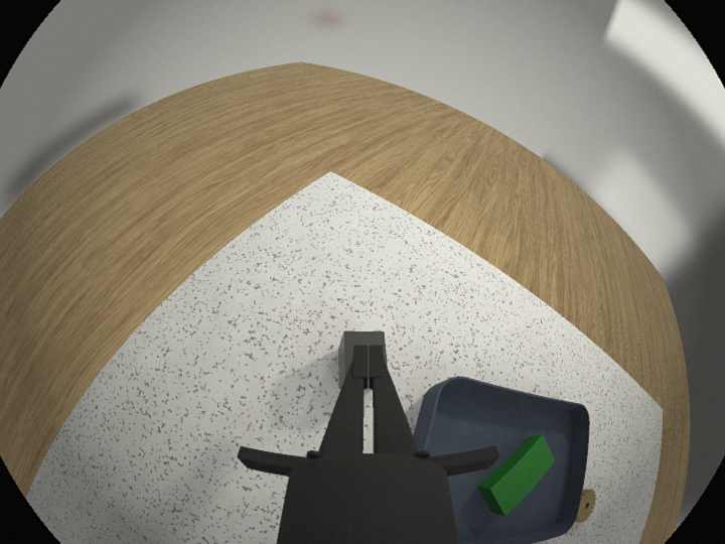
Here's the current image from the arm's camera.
From the camera, how far is the tray seen at (506, 428)?
[A] 0.086 metres [B] 0.183 metres [C] 0.019 metres [D] 0.040 metres
B
distance camera pixel (234, 218)
[A] 0.663 metres [B] 1.199 metres
B
Quick one: depth of pixel (321, 313)?
[A] 0.054 metres [B] 0.467 metres [C] 0.110 metres [D] 0.227 metres
D
How far back from the lens is the block seen at (517, 476)?
[A] 0.139 metres [B] 0.216 metres
A
Estimate how far from the lens pixel (576, 365) is.
[A] 0.932 metres [B] 0.376 metres [C] 0.239 metres [D] 0.592 metres
C
Range to pixel (497, 403)?
[A] 0.198 metres [B] 0.288 metres
A
